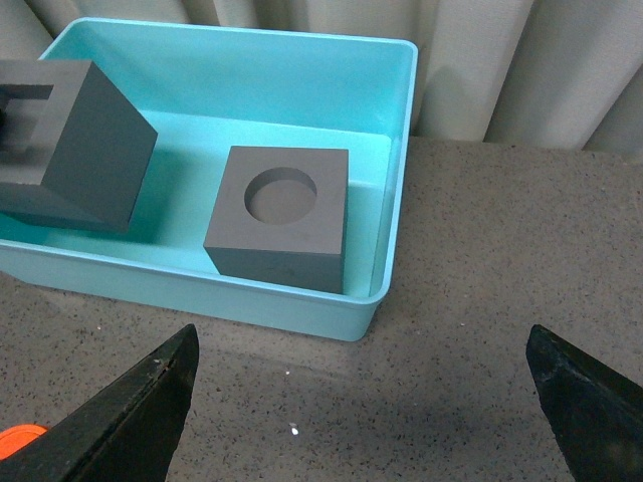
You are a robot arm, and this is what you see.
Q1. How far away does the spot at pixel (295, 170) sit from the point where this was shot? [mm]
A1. 289 mm.

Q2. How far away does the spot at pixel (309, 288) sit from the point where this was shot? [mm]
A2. 294 mm.

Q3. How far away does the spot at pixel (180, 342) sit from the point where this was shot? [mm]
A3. 88 mm.

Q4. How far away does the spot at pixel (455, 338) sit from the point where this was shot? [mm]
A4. 302 mm.

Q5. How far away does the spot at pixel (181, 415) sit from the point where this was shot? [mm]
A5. 89 mm.

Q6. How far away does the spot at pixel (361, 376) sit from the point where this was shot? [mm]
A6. 291 mm.

